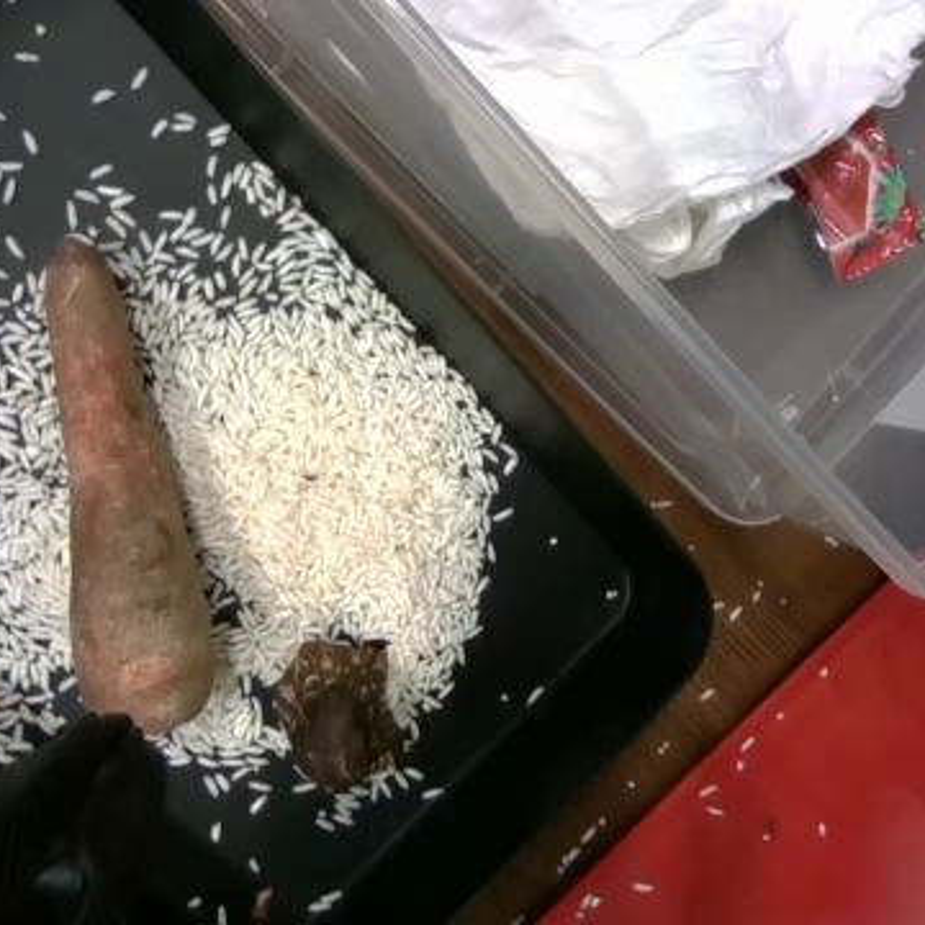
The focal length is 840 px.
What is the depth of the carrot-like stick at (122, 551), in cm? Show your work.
Physical size ≈ 12.7 cm
Endpoints: (58, 249), (161, 732)
Size in pixels = √((161 - 58)² + (732 - 249)²) = 494 px
Distance from the camera = focal length × physical size / size in pixels = 840 × 12.7 / 494 = 21.6 cm
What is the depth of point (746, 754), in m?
0.29
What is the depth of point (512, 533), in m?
0.26
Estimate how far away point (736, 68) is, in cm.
23.1
